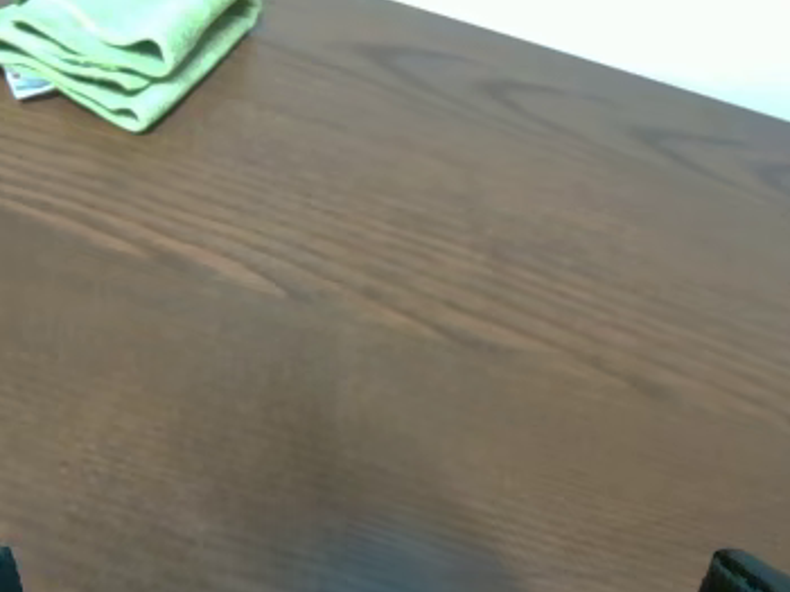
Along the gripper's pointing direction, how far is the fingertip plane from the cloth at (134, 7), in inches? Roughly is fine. 14 inches
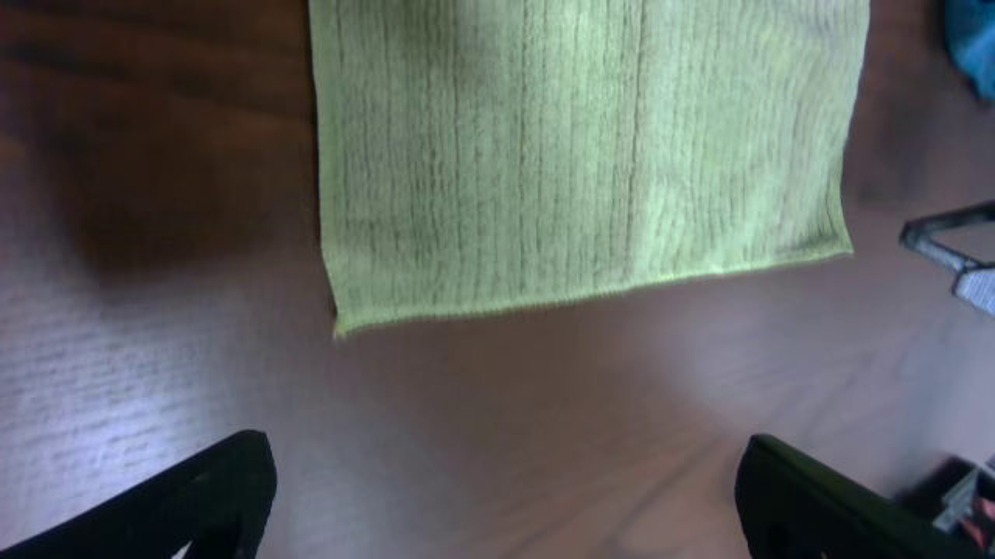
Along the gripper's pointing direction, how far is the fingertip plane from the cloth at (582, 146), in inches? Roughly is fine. 5 inches
